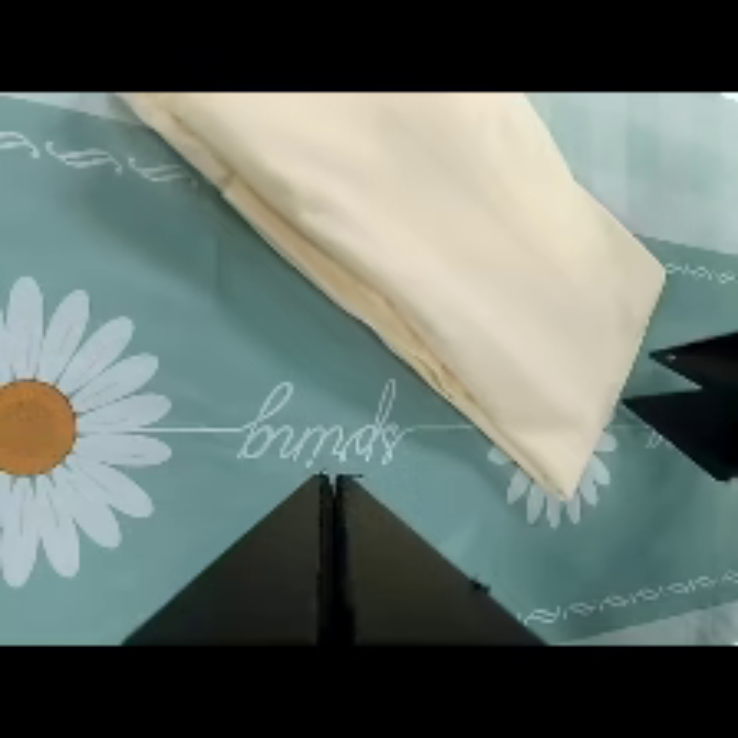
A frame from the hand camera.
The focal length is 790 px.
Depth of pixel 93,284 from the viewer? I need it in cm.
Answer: Its depth is about 33.3cm.
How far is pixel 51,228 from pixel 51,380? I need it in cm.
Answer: Best guess: 6.2cm.
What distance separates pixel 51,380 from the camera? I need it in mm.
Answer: Approximately 321mm.
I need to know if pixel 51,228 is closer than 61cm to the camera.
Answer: yes
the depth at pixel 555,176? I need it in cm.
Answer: Estimated at 48.3cm.
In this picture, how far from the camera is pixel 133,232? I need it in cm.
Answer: 34.4cm, roughly.
